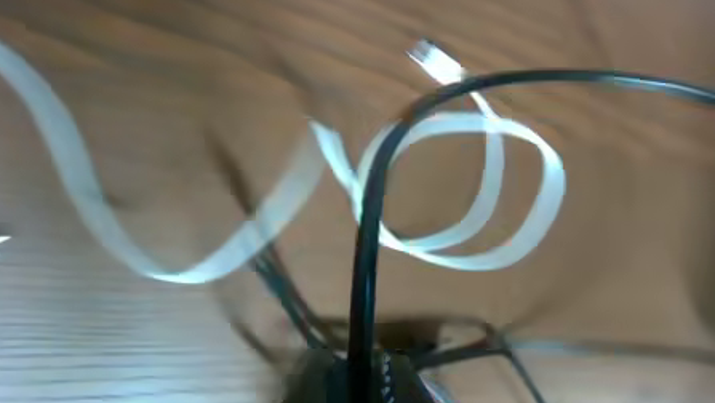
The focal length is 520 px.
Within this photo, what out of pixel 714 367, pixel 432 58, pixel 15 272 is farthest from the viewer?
pixel 714 367

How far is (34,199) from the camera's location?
200 mm

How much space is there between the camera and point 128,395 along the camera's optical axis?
0.22m

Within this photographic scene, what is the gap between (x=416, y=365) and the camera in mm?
294

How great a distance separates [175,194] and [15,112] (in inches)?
2.60

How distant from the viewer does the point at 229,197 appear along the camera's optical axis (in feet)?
0.78

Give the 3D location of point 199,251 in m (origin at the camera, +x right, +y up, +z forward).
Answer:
(-0.071, -0.022, 0.232)

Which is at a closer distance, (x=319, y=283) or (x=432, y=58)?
(x=319, y=283)

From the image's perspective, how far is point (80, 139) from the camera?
20.7 cm

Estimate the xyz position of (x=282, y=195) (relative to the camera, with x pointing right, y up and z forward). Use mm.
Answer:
(-36, 3, 249)

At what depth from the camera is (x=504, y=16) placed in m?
0.31

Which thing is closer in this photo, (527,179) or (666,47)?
(527,179)

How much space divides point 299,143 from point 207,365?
0.367 feet

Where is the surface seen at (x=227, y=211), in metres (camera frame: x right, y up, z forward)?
(-0.059, -0.005, 0.237)

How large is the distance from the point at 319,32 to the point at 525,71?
0.14 m

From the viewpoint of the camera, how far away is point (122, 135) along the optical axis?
8.42 inches

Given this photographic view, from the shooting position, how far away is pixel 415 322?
11.49 inches

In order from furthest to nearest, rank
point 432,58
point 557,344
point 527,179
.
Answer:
point 557,344
point 527,179
point 432,58

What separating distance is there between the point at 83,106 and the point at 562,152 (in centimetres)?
27.7

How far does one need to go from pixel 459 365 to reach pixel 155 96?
0.22m

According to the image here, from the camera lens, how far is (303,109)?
0.25m

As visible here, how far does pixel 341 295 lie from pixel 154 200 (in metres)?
0.10

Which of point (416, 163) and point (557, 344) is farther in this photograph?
point (557, 344)
